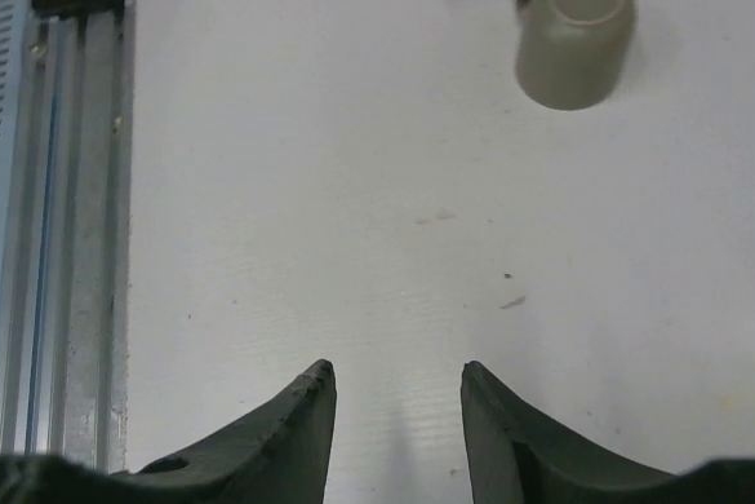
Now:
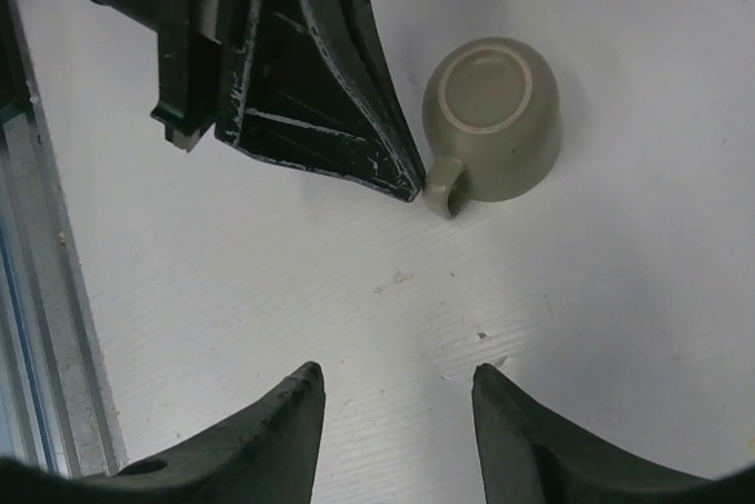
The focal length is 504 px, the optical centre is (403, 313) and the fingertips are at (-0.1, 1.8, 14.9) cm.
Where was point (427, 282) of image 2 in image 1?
[466, 225]
